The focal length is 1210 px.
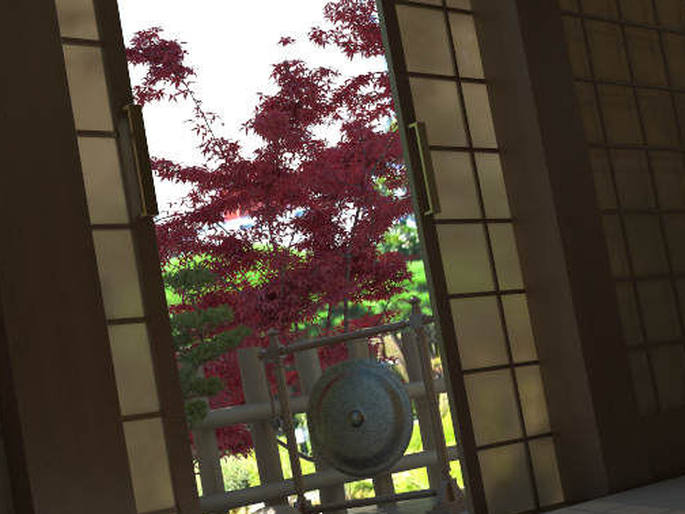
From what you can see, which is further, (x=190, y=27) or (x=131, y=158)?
(x=190, y=27)

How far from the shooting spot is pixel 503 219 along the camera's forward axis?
4.20 m

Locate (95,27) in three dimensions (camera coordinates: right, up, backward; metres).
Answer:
(-0.66, 0.61, -3.25)

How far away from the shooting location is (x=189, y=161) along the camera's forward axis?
10.6 metres

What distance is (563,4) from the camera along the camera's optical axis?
14.9 ft

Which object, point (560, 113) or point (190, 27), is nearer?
point (560, 113)

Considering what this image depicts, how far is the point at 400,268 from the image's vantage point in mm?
8552

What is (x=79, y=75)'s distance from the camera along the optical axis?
3.18 meters

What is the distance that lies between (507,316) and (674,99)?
1.37 m

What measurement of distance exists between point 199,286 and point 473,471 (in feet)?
6.55

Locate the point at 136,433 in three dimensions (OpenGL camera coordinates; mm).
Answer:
(-526, -449, -3037)

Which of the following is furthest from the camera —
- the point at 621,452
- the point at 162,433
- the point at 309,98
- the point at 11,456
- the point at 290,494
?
the point at 309,98

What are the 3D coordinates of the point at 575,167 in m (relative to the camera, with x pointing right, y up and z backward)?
(0.80, 0.30, -4.20)

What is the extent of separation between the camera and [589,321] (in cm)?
406

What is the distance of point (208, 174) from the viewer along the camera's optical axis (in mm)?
7887

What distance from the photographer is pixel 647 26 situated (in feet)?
16.0

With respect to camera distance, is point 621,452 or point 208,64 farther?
point 208,64

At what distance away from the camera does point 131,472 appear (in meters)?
3.00

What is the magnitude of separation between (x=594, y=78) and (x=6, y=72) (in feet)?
8.07

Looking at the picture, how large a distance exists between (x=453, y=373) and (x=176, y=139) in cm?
716

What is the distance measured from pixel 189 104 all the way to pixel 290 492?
16.9 feet

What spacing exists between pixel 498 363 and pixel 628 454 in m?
0.54

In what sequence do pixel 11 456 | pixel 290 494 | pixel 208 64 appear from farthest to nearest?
pixel 208 64
pixel 290 494
pixel 11 456
